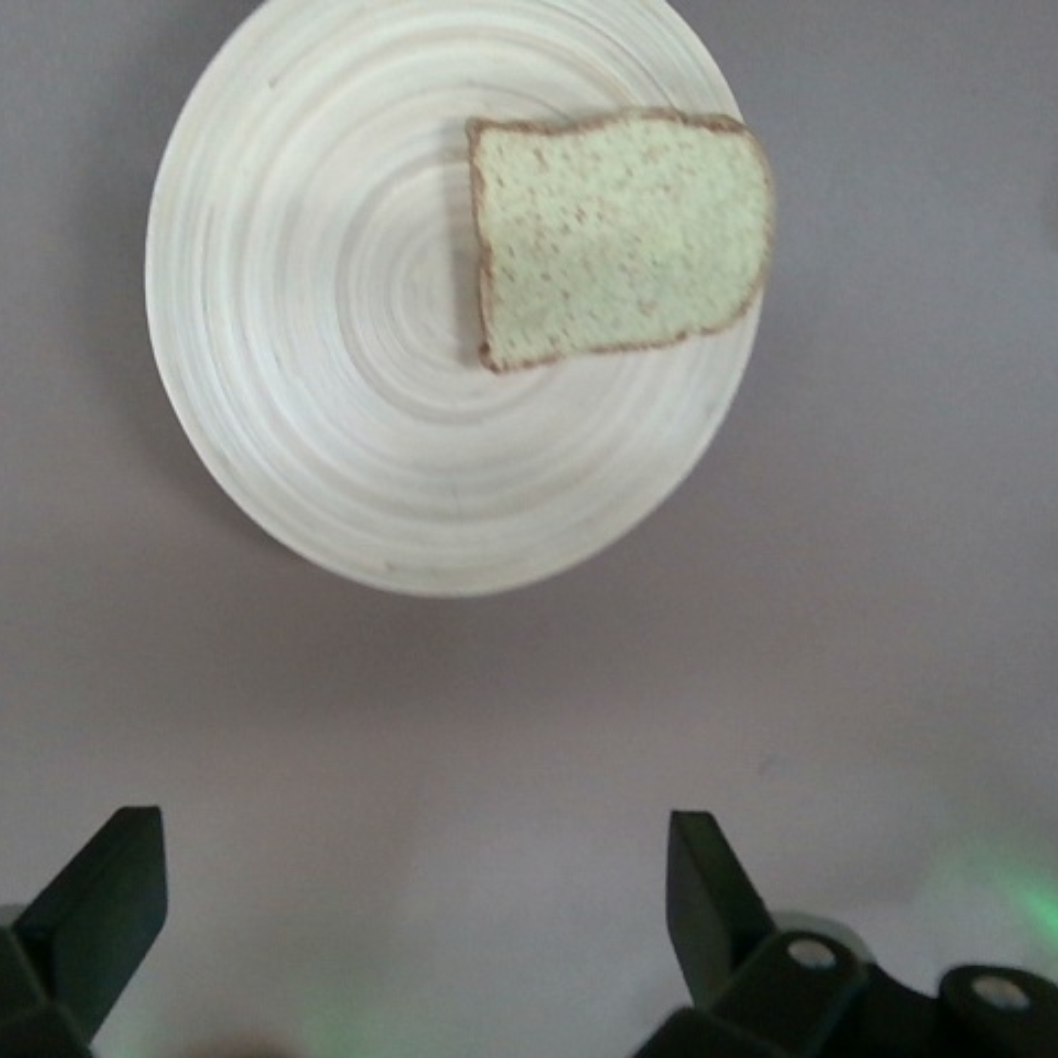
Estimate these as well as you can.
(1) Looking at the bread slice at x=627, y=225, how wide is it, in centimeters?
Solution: It measures about 14.1 cm.
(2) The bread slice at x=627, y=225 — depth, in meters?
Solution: Around 0.411 m.
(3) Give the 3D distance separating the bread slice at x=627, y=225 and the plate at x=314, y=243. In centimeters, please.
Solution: My estimate is 15.0 cm.
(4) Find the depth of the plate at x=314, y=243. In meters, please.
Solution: 0.396 m.
